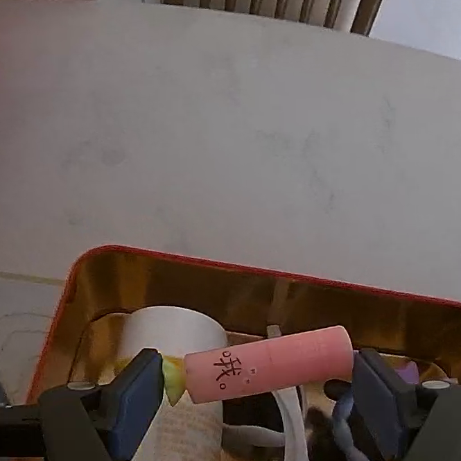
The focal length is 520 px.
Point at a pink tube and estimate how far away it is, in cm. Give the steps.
Pixel: (288, 360)
Edge pixels: (264, 339), (273, 390)
Apparent size = √((273 − 264)² + (390 − 339)²) = 52 px
True size ≈ 1.5 cm
Depth = focal length × true size ÷ apparent size = 520 × 1.5 ÷ 52 = 15.0 cm
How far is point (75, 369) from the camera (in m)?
0.196
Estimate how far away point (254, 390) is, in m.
0.145
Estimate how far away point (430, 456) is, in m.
0.072
